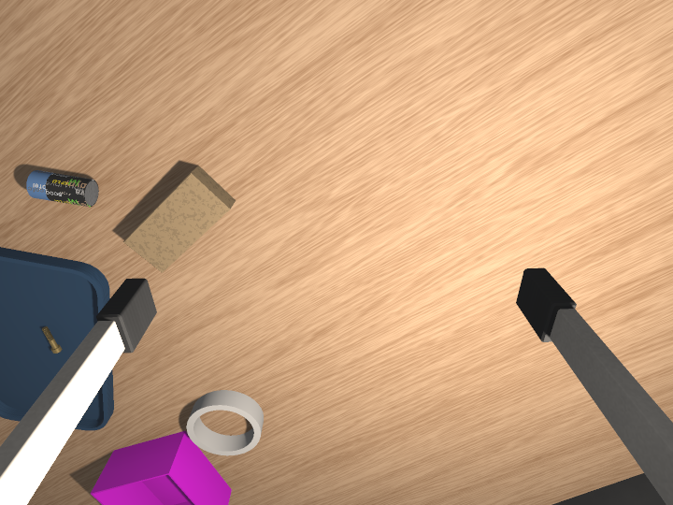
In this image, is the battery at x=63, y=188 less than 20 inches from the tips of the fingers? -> Yes
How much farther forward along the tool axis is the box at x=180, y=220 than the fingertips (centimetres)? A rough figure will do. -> 25 centimetres
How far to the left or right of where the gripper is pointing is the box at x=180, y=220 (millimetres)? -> Left 142 millimetres
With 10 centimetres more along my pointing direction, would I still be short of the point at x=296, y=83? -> Yes
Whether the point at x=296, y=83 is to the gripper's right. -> No
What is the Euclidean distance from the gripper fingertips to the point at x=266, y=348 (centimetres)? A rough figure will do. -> 39 centimetres
